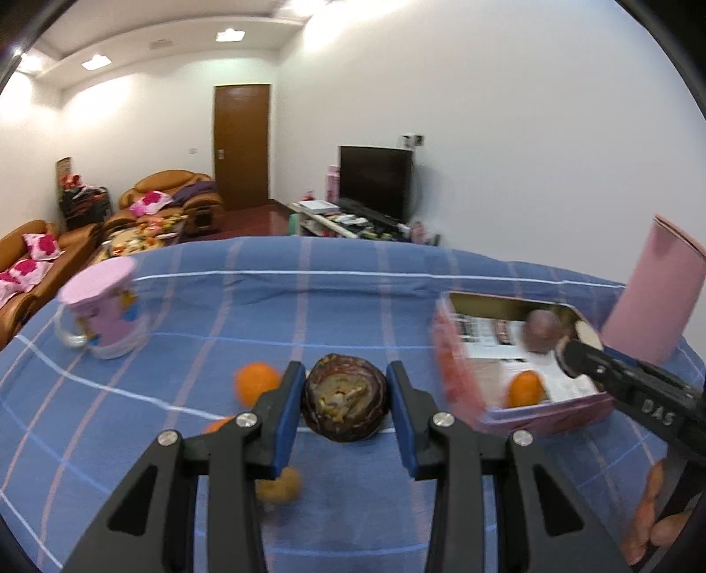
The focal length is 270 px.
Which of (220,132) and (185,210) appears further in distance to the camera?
(220,132)

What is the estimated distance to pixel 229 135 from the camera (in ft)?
10.597

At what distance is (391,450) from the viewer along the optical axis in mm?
167

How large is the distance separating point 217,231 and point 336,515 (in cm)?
336.5

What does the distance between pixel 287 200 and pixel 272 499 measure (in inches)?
150.79

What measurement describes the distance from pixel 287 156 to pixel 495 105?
2981 mm

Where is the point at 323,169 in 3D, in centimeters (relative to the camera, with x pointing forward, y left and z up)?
(249.6, 22.3, 133.6)

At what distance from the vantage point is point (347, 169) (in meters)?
1.853

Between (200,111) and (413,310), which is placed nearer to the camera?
(413,310)

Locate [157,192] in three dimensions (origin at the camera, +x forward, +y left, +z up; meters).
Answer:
(2.558, 2.327, 1.357)

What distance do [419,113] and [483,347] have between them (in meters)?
1.628

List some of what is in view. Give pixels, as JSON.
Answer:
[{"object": "lid", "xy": [98, 280]}, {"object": "brown fruit", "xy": [280, 484]}]

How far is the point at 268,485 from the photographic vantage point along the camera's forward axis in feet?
0.402

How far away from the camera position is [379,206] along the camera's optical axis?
5.505 ft

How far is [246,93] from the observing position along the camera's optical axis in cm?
299.9

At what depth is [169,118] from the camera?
2.576 metres

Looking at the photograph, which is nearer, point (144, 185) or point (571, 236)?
point (571, 236)

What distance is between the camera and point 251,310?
0.287 m
